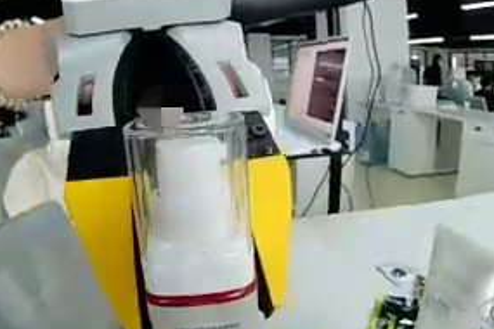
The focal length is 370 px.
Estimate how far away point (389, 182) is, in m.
3.32
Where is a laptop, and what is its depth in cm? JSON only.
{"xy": [318, 77], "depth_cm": 84.5}
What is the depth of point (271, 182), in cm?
11.3
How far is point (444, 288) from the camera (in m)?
0.19
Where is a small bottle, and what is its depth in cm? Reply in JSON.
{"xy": [188, 160], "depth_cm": 7.8}
